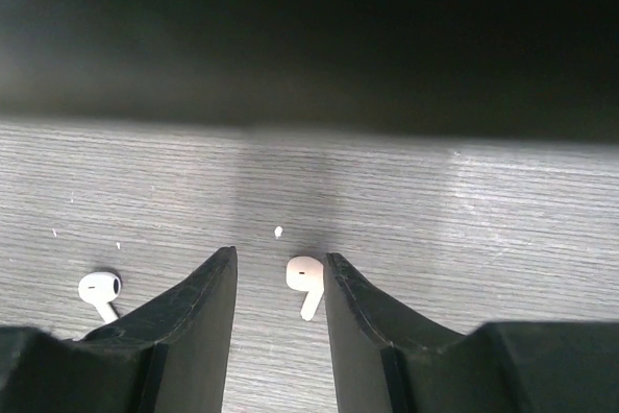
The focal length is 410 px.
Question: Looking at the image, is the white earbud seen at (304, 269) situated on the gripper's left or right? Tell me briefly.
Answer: It's right for the white earbud seen at (304, 269).

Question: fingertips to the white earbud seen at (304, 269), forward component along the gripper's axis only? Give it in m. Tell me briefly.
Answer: Something like 0.010 meters.

